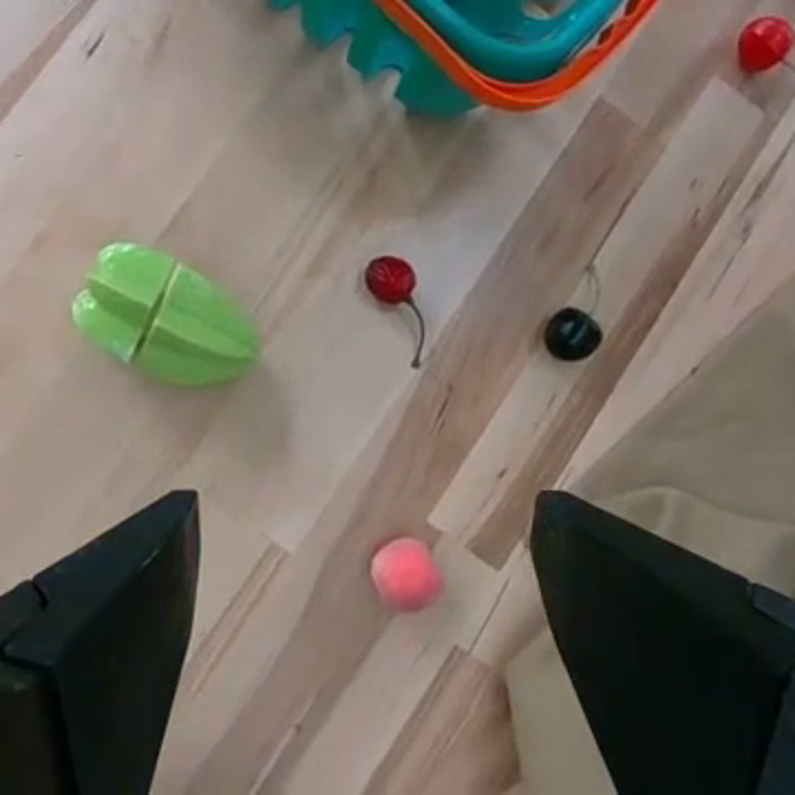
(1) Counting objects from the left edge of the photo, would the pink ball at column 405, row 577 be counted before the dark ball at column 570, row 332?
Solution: yes
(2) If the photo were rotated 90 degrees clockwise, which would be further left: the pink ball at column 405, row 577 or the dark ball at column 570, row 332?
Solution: the pink ball
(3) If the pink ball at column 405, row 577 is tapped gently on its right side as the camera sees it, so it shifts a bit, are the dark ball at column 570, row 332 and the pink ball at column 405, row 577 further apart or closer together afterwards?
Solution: further apart
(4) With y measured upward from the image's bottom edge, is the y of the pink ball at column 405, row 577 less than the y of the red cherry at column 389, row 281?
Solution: yes
